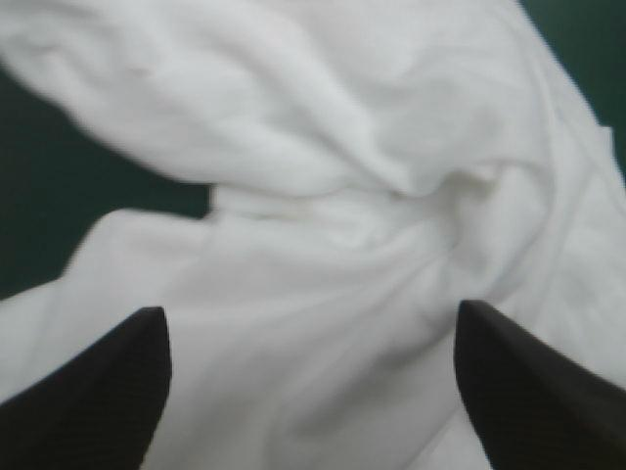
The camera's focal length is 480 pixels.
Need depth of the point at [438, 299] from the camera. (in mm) 196 mm
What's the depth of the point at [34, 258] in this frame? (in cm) 18.9 cm
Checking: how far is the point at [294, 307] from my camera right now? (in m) 0.197 m
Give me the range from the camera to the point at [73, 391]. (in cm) 8.0 cm
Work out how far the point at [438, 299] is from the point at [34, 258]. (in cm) 16.0 cm
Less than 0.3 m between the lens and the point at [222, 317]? yes
